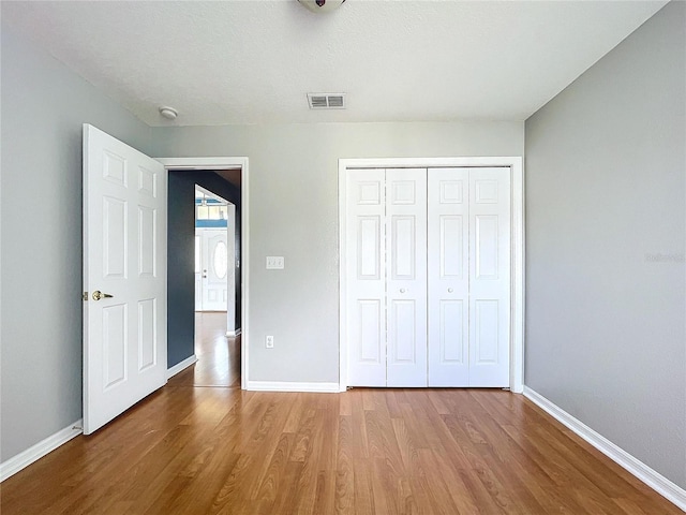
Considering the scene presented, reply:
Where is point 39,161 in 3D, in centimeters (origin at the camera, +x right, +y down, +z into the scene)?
(-175, -55, 188)

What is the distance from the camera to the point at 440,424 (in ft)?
7.39

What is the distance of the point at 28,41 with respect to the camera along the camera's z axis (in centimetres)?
180

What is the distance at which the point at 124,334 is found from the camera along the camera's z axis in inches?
94.2

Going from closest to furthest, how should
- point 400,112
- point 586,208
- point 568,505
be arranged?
point 568,505 < point 586,208 < point 400,112

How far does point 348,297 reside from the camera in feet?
9.52

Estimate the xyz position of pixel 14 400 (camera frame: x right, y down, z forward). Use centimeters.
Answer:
(-174, 76, 173)

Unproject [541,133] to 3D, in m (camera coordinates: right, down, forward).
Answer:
(1.58, -0.99, 2.59)

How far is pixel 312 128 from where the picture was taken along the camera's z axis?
9.43 feet

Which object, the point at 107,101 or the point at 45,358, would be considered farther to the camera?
the point at 107,101

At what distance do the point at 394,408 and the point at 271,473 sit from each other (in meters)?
1.12

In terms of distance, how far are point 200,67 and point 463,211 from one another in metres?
2.28

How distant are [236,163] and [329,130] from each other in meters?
0.88

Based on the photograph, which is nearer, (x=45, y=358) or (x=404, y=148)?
(x=45, y=358)

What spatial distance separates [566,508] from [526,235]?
6.51ft

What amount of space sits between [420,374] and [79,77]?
133 inches

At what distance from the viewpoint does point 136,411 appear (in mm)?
2457

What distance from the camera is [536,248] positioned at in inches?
106

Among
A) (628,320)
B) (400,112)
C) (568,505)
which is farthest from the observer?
(400,112)

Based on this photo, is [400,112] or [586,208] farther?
[400,112]

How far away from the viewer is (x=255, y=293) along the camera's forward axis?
9.40 feet

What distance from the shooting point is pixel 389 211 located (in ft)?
9.50

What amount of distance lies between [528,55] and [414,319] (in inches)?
80.7
